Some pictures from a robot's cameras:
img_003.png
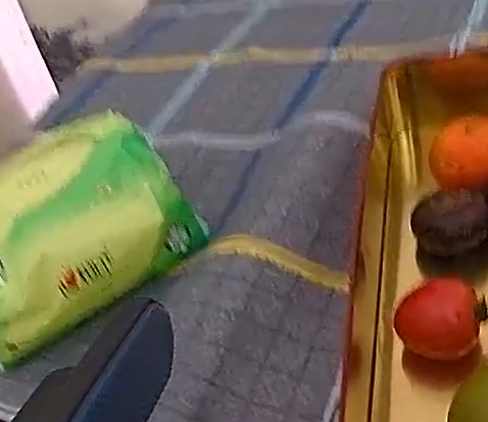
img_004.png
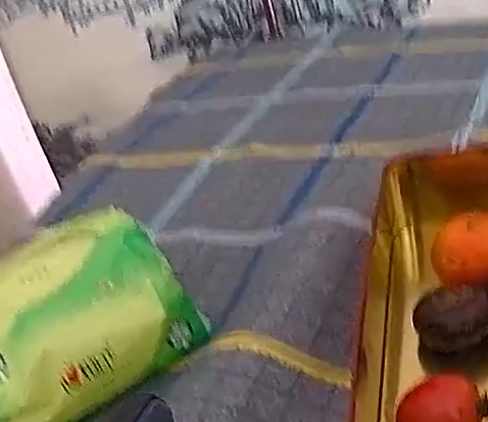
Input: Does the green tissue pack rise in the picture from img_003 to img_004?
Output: No
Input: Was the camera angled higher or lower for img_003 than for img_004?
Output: Lower
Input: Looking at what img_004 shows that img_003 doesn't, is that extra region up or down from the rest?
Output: Up
